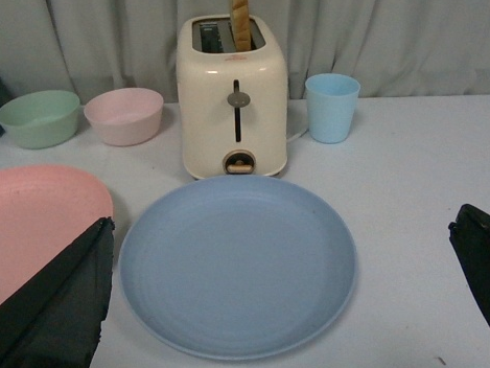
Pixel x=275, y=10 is 0.170 m above the work surface.
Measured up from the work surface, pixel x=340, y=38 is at 0.115 m.
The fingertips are 0.263 m off the work surface.
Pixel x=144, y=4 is 0.180 m above the work surface.
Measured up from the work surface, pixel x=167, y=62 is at 0.084 m.
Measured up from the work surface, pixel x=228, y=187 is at 0.021 m.
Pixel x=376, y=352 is 0.000 m above the work surface.
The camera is 0.333 m above the work surface.
